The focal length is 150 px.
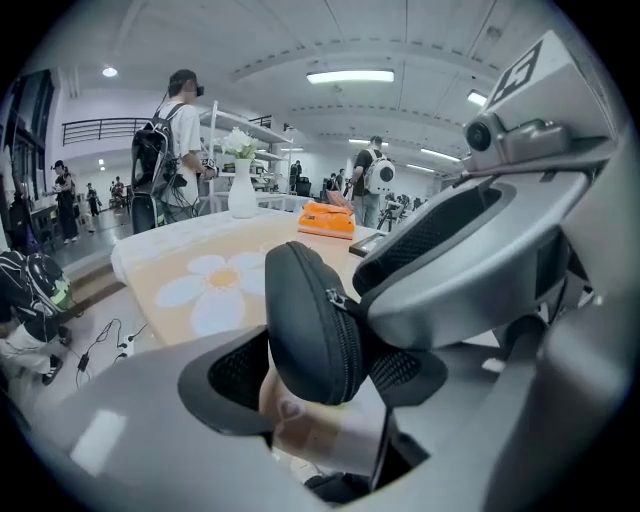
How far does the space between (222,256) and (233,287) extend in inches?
3.92

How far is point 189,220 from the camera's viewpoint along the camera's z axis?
16.94 inches

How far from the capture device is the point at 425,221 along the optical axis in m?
0.076

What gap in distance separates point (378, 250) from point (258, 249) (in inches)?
10.40

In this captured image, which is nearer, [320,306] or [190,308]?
[320,306]

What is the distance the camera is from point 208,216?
49.1cm

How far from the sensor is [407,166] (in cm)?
408.4

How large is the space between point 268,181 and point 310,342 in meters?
3.124

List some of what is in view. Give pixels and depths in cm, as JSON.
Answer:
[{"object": "case", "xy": [310, 321], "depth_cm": 8.0}]

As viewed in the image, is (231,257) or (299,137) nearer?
(231,257)

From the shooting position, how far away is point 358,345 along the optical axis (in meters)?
0.076

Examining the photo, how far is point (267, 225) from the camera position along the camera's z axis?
455 mm

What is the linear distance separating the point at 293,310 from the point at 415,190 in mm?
5868

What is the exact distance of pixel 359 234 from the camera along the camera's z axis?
473mm

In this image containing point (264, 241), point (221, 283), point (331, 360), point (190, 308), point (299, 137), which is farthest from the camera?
point (299, 137)

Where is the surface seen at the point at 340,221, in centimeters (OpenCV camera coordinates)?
(6.8, -8.4, 39.6)

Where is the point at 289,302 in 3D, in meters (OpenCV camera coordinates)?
(-0.016, 0.032, 0.092)

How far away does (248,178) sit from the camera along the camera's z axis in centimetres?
47.7
